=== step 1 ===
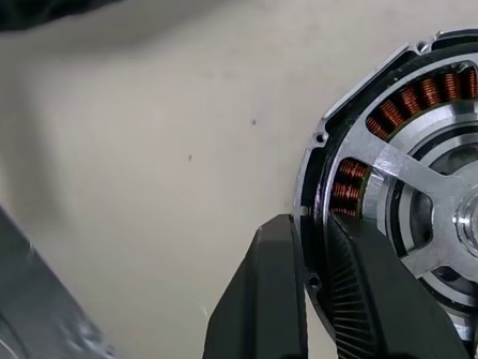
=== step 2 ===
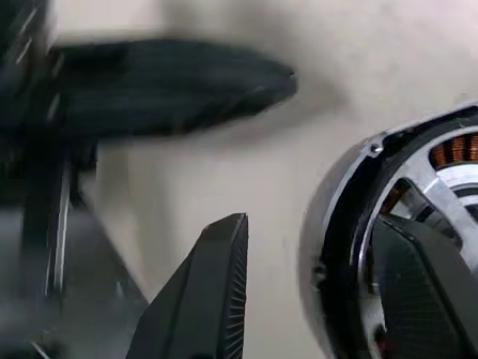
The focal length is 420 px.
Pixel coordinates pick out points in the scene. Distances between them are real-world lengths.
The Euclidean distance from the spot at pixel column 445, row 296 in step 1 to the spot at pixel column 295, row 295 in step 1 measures 0.048 m.
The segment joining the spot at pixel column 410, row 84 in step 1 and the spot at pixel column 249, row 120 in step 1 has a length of 0.050 m.
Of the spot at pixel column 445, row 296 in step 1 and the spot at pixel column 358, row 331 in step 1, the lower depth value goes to the spot at pixel column 358, row 331 in step 1.
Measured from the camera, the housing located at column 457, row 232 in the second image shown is 0.091 m away.
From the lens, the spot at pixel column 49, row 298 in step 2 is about 0.129 m away.
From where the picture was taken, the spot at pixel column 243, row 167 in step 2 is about 0.165 m away.
